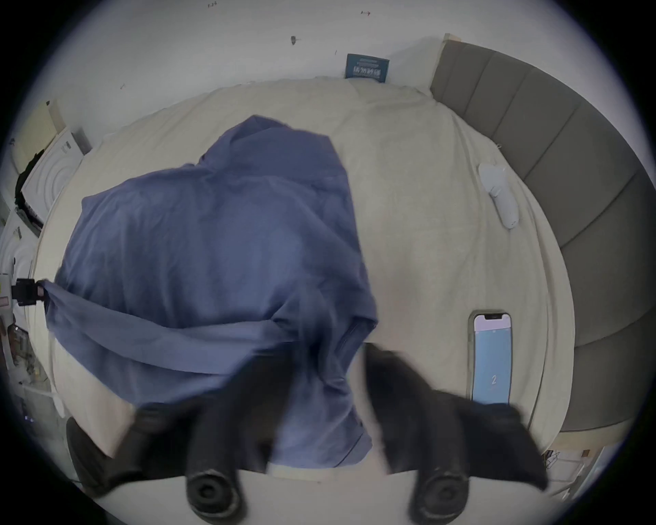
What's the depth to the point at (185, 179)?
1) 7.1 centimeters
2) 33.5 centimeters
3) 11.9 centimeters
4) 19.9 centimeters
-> 4) 19.9 centimeters
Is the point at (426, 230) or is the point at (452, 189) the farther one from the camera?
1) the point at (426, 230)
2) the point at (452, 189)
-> 2) the point at (452, 189)
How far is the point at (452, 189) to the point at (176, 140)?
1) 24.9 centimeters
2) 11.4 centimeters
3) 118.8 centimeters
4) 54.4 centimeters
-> 4) 54.4 centimeters
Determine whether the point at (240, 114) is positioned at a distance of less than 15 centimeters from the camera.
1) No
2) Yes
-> 1) No
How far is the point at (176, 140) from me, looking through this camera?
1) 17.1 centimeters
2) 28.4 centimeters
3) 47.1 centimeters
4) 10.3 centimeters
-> 2) 28.4 centimeters
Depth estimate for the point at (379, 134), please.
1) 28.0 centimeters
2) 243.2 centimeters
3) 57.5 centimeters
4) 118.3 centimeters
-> 1) 28.0 centimeters
